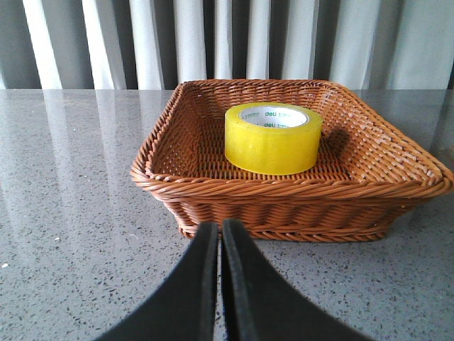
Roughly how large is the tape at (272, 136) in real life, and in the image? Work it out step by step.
Physical size ≈ 10.7 cm
Edge pixels: (225, 138), (319, 138)
Apparent size = 319 - 225 = 94 px
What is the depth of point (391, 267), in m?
0.27
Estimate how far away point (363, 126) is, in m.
0.39
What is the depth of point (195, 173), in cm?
38.6
